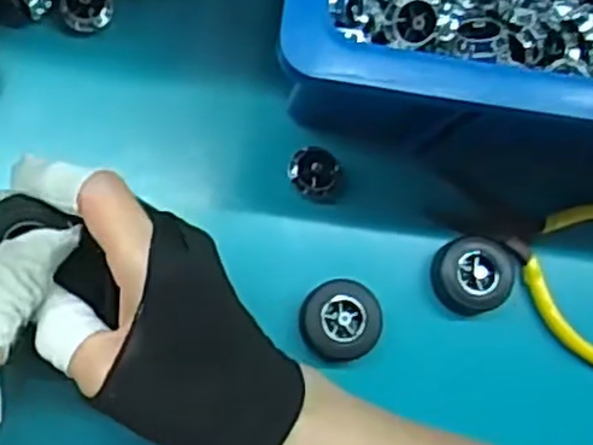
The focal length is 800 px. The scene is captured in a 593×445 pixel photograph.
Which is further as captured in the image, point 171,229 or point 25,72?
point 25,72

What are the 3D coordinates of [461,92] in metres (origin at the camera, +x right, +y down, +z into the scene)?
(0.062, -0.049, 0.305)

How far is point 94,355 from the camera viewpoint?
299 millimetres

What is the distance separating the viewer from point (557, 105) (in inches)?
12.26

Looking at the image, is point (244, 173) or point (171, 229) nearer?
point (171, 229)

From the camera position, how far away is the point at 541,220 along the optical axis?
0.411 metres

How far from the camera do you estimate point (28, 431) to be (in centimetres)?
37.3

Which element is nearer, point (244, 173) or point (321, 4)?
point (321, 4)

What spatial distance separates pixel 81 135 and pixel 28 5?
0.066 m

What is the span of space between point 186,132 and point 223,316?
0.422ft

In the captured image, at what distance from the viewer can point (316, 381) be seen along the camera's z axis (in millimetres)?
334

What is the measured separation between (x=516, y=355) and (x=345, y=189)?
12.2 cm

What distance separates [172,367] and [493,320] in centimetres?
18.8

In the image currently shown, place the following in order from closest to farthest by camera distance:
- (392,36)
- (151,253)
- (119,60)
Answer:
(151,253) < (392,36) < (119,60)

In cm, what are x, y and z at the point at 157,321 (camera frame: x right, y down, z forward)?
(-5.1, 3.6, 28.8)

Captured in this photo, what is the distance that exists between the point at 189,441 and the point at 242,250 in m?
0.114

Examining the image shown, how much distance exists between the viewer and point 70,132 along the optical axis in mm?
389

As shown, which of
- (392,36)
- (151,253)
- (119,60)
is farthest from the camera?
(119,60)

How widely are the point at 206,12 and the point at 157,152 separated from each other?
78mm

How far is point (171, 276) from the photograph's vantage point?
0.949 feet

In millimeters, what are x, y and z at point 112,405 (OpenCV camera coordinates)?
(-68, 68, 293)

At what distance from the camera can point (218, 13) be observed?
0.410m

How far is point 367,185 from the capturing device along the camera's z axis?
0.398m
